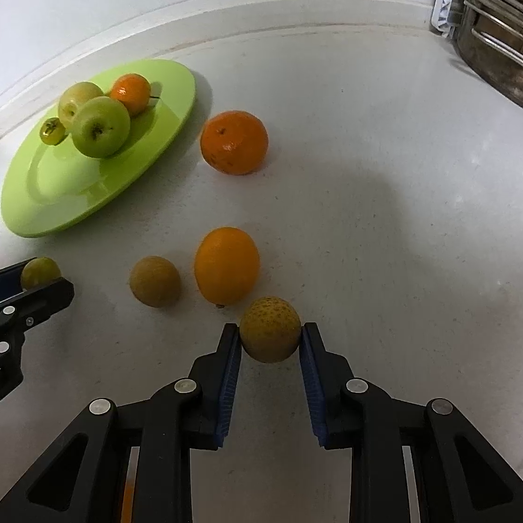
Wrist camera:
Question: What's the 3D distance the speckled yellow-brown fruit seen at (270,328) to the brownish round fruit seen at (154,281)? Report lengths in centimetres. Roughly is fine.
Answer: 6 centimetres.

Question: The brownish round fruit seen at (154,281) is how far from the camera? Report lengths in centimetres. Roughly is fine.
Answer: 13 centimetres.

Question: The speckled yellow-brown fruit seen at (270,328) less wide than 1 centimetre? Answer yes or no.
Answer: No.

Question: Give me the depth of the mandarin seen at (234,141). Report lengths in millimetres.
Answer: 157 millimetres.

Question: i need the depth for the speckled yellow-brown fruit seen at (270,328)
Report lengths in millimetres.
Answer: 110 millimetres.

